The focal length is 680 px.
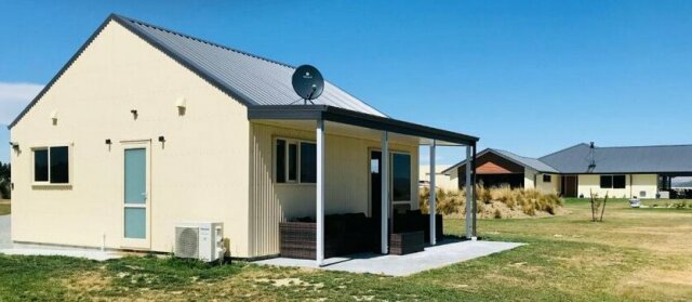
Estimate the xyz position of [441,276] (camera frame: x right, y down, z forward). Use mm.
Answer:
(1472, 1930, 10477)

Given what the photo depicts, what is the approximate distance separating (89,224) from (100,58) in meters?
3.43

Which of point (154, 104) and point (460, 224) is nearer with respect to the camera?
point (154, 104)

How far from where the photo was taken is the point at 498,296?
886cm

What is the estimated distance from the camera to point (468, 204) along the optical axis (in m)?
17.1

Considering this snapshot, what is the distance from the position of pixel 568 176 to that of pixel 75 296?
180 feet

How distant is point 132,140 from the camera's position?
13.4 meters

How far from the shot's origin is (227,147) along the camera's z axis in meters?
12.0

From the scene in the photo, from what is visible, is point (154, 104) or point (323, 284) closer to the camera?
point (323, 284)

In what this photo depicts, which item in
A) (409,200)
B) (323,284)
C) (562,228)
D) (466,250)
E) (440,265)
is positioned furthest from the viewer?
(562,228)

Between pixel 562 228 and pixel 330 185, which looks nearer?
pixel 330 185

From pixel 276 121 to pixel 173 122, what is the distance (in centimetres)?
213

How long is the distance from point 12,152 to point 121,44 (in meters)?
4.32

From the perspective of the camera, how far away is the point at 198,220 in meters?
12.4

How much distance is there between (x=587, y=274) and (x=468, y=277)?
222 cm

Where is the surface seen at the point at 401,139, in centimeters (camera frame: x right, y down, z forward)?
(132, -28, 1617)

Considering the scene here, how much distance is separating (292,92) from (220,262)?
461 cm

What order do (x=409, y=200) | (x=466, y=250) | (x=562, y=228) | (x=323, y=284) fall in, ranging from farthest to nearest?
1. (x=562, y=228)
2. (x=409, y=200)
3. (x=466, y=250)
4. (x=323, y=284)

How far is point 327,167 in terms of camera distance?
14.3 meters

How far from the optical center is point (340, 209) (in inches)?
591

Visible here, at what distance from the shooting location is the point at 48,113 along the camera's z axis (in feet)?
49.0

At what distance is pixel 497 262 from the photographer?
1239 centimetres

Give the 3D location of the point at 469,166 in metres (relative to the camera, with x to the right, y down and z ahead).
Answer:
(3.12, 0.38, 17.14)
